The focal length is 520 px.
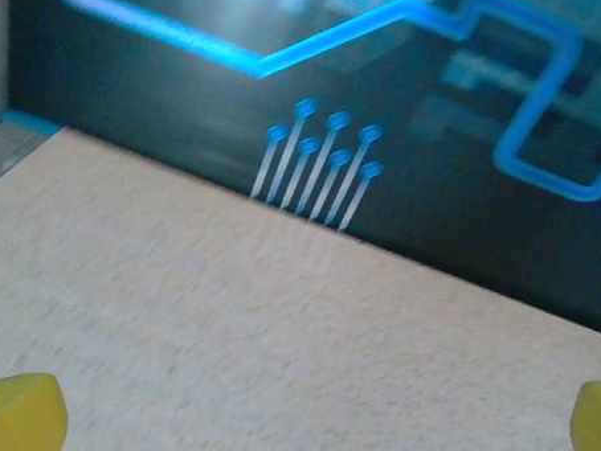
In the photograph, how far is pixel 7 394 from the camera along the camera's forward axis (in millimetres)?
81

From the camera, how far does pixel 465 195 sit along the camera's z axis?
567 millimetres

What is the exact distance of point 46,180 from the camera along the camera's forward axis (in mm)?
507

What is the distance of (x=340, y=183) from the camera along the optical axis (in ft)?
1.901

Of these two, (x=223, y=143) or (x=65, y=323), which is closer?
(x=65, y=323)

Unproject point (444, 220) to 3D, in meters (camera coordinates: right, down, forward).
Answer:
(0.165, -0.006, 0.588)

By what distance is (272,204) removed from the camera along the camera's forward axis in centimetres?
60.7

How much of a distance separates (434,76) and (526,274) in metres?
0.274

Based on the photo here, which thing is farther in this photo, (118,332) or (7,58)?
(7,58)

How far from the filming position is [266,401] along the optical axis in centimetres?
40.2

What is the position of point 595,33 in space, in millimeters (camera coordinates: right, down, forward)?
(269, -175, 459)

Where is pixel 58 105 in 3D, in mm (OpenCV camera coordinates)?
(-270, -135, 576)

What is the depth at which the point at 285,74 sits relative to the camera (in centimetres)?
52.0

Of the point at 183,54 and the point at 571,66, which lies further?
the point at 183,54

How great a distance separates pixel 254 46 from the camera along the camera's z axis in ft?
1.671

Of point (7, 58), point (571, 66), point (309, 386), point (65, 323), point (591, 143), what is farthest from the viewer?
point (7, 58)

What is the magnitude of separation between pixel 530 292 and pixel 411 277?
164mm

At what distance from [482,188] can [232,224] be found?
27.5 centimetres

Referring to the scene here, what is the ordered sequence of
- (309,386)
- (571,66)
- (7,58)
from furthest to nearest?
(7,58) > (571,66) > (309,386)

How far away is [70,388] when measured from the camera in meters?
0.358

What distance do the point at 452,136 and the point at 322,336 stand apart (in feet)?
0.804

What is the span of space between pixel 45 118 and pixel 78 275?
0.821ft

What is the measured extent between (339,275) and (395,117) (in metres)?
0.175
